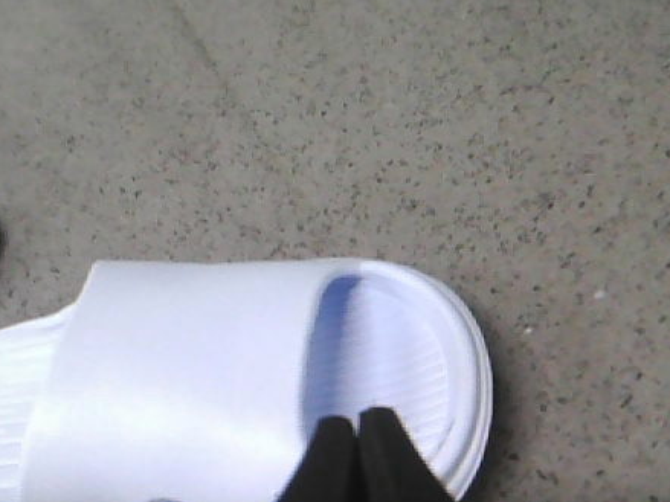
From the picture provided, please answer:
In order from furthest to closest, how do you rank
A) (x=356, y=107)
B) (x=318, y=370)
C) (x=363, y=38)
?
(x=363, y=38) → (x=356, y=107) → (x=318, y=370)

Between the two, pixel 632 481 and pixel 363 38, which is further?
pixel 363 38

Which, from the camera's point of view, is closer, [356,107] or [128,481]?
[128,481]

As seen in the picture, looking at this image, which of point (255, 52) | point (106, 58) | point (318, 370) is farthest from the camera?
point (106, 58)

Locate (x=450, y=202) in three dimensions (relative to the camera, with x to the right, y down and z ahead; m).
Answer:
(0.043, -0.018, 0.278)

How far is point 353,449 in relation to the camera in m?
0.099

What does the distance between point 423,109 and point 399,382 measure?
0.138 meters

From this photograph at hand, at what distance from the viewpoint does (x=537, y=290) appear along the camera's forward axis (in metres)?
0.240

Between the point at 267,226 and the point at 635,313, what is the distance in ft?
0.493

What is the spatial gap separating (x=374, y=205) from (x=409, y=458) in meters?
0.202

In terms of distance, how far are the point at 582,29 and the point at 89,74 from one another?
287 millimetres

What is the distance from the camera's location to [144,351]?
21.9cm

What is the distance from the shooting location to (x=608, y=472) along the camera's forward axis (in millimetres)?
197

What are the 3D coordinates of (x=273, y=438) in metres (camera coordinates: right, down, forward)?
(-0.016, 0.050, 0.197)

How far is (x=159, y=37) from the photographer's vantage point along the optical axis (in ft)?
1.464

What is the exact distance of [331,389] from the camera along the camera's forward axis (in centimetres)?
22.6

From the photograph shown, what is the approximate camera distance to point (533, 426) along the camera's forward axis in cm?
21.3

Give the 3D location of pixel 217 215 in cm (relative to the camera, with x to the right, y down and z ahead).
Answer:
(-5.1, -1.5, 32.7)

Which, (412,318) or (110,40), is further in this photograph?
(110,40)

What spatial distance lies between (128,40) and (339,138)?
199 mm

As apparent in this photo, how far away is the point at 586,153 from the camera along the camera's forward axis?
265 millimetres

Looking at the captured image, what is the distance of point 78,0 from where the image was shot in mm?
524

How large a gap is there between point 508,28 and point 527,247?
120 millimetres
